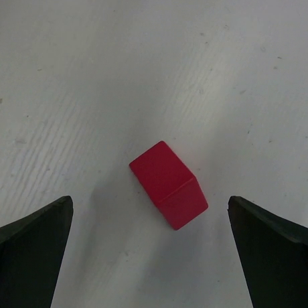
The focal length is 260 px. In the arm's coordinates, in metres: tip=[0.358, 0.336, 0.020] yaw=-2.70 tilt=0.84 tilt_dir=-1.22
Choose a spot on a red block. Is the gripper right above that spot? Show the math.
Red block: pixel (169, 185)
Going straight down, the gripper lands at: (151, 193)
Error right in the picture ~ 0.011 m
Error up in the picture ~ 0.005 m
Picture right, in the arm's axes = (cos(yaw), sin(yaw)) = (cos(-2.70), sin(-2.70)) = (-0.904, -0.427)
Picture up, in the arm's axes = (-sin(yaw), cos(yaw)) = (0.427, -0.904)
Move = error right * picture right + error up * picture up = 0.011 * (-0.904, -0.427) + 0.005 * (0.427, -0.904) = (-0.008, -0.009) m
New position = tip + move = (0.358, 0.336) + (-0.008, -0.009) = (0.350, 0.327) m
Length of the move = sqrt((-0.008)**2 + (-0.009)**2) = 0.012 m
Lined up (within 0.02 m)? 0.012 < 0.02, so yes
